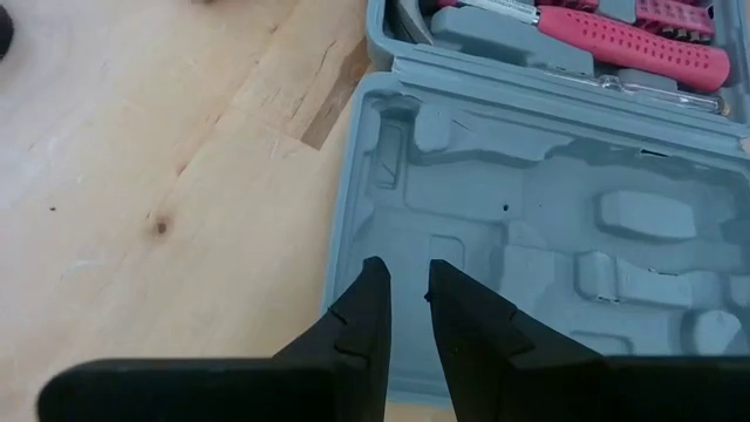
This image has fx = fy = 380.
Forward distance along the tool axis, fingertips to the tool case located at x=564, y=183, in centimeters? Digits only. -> 7.8
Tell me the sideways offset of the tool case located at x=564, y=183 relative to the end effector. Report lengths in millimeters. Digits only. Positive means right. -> 78
